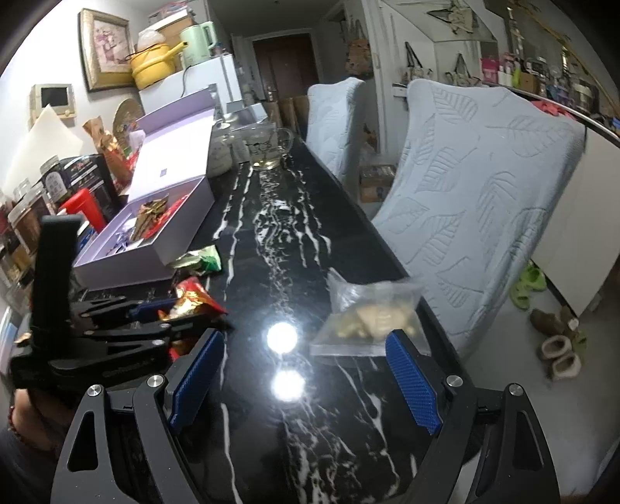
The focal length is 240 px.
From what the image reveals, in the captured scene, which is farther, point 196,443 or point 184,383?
point 196,443

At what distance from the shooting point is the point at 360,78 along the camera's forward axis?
179.2cm

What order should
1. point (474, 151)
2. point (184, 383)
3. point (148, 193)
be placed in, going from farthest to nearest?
point (148, 193)
point (474, 151)
point (184, 383)

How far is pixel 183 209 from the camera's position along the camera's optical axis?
32.2cm

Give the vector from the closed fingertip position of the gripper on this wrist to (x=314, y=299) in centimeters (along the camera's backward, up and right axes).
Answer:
(-9.2, 0.4, 0.8)

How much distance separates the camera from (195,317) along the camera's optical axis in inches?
7.06

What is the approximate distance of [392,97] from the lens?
1509mm

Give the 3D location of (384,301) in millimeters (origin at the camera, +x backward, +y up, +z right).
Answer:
(-163, -26, 57)

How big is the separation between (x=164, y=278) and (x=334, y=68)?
358.4 centimetres

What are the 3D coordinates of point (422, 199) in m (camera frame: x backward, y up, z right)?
(-0.461, 0.143, 0.255)

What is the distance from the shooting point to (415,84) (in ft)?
1.316

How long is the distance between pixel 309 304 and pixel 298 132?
45.35 inches

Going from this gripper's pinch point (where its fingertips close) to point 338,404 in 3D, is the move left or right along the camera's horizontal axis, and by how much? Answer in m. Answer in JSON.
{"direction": "right", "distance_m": 0.022}

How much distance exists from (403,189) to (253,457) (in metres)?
0.577

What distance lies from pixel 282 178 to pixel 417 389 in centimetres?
46.3

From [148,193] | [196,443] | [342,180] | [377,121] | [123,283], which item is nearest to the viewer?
[196,443]

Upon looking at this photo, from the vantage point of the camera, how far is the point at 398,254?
0.526m

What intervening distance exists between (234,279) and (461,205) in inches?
15.96

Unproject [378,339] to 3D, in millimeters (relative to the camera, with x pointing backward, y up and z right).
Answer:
(-158, -53, 52)

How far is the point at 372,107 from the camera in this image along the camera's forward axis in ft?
5.821

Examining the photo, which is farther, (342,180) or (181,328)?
(342,180)

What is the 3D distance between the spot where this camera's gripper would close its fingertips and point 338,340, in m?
0.050

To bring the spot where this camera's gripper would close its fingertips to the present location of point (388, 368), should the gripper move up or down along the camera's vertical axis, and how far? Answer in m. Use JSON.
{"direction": "down", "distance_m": 0.041}

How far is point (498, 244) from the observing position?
29.5cm

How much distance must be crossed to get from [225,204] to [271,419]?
37.5 cm

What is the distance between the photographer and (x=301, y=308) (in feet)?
0.709

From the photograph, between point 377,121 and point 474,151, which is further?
point 377,121
